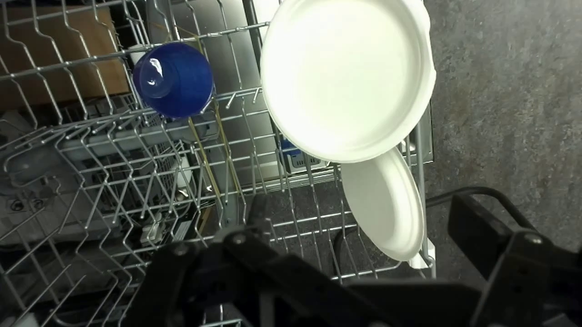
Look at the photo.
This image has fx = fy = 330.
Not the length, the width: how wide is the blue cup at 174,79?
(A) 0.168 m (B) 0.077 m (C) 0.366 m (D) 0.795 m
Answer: B
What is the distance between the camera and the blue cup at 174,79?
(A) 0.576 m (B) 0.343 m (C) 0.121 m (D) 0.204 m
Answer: B
